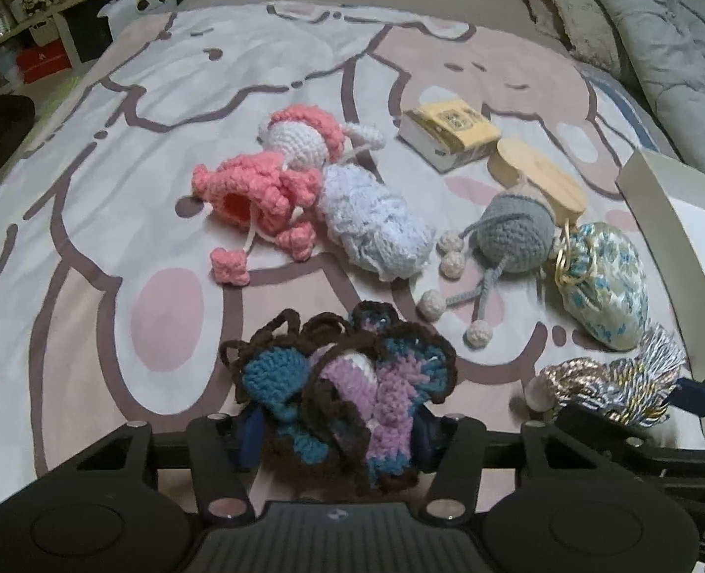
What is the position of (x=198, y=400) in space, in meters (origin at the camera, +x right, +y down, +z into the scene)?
(-0.075, 0.054, 0.161)

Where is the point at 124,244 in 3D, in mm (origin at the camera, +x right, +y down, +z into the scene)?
(-144, -29, 202)

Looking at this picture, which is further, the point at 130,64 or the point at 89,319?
the point at 130,64

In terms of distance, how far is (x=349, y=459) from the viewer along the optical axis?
0.377 ft

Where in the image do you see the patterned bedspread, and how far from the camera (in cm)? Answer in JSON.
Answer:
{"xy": [90, 251], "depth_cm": 19.4}

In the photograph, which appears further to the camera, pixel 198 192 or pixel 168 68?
pixel 168 68

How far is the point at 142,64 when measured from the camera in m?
0.32

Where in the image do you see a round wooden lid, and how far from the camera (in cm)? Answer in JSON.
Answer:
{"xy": [540, 176], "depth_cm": 26.1}

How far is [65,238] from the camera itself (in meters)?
0.19

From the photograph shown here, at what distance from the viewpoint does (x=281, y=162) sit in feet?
0.67

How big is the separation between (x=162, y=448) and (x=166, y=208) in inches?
7.19

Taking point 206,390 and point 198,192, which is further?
point 198,192

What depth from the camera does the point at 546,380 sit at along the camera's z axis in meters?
0.16

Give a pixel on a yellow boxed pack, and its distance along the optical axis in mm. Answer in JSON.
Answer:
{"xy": [451, 132], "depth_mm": 260}

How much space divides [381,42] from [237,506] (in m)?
0.47

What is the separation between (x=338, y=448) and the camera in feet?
0.38

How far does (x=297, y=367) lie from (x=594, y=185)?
33.8 cm

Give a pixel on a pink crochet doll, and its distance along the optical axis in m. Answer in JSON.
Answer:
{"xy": [258, 191], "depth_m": 0.184}

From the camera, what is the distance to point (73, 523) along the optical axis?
0.04 m

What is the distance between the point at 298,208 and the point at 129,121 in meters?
0.21

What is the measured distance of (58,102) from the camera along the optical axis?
0.51 meters
